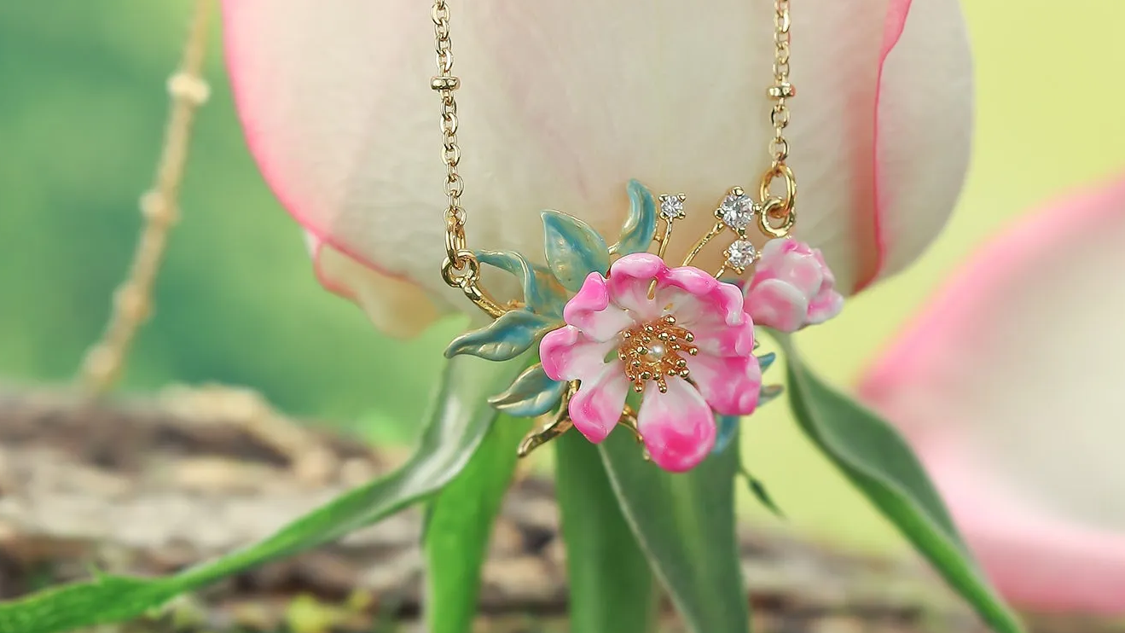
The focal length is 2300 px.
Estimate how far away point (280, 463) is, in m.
0.35
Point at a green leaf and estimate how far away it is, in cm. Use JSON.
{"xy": [906, 504], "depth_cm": 24.3}
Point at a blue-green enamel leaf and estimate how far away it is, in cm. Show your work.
Location: (501, 336)
Edge pixels: (448, 354), (546, 322)
Size in the image = sqrt((546 - 448)**2 + (354 - 322)**2) = 103 px
Real size ~ 1.0 cm
Distance from the camera = focal length * real size / size in the image = 2300 * 1.0 / 103 = 22.3 cm
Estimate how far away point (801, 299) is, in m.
0.23
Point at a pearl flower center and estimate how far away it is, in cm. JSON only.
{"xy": [655, 352], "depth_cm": 22.9}
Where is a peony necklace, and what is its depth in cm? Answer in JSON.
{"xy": [628, 277], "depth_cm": 22.4}
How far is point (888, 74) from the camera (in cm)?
23.0
